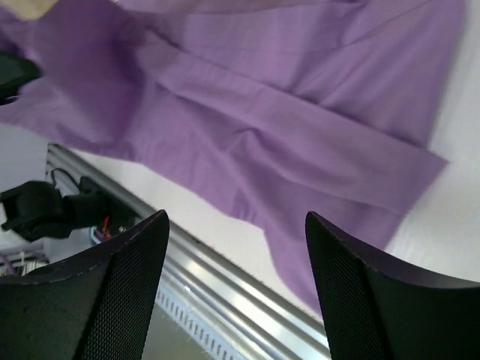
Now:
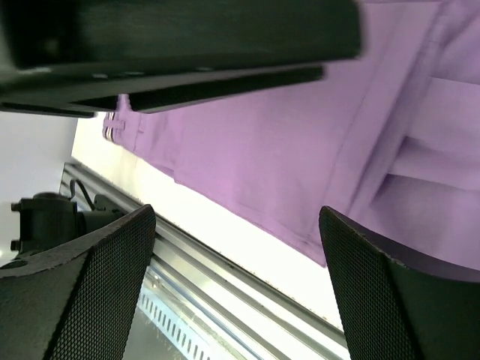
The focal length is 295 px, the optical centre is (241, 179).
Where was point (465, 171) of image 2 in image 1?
[345, 183]
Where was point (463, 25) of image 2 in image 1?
[347, 72]
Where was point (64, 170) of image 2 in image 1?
[49, 150]
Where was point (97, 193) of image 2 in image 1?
[81, 175]
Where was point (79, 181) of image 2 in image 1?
[64, 162]
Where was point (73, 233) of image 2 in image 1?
[63, 216]
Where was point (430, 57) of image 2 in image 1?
[326, 94]
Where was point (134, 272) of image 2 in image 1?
on the gripper
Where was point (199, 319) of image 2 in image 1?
[174, 282]
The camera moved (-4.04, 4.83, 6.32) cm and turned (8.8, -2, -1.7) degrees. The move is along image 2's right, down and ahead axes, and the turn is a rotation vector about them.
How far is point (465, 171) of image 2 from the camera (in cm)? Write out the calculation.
In image 1: (345, 183)
Lens distortion: small
Without the rotation = (345, 183) rotated by (-8.8, 2, 1.7) degrees = (358, 232)
Disparity in x = 358 - 465 = -107 px
Pixels from centre = 358 - 241 = 117 px
Depth = (focal length * move right - pixels from centre * move ahead) / disparity = (295 * (-4.04) - 117 * 6.32) / (-107) = (-1191.8 - 739.44) / (-107) = -1931.24 / (-107) = 18.0 cm
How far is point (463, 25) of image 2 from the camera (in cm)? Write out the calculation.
In image 1: (347, 72)
Lens distortion: small
Without the rotation = (347, 72) rotated by (-8.8, 2, 1.7) degrees = (357, 123)
Disparity in x = 357 - 463 = -106 px
Pixels from centre = 357 - 241 = 116 px
Depth = (focal length * move right - pixels from centre * move ahead) / disparity = (295 * (-4.04) - 116 * 6.32) / (-106) = (-1191.8 - 733.12) / (-106) = -1924.92 / (-106) = 18.2 cm
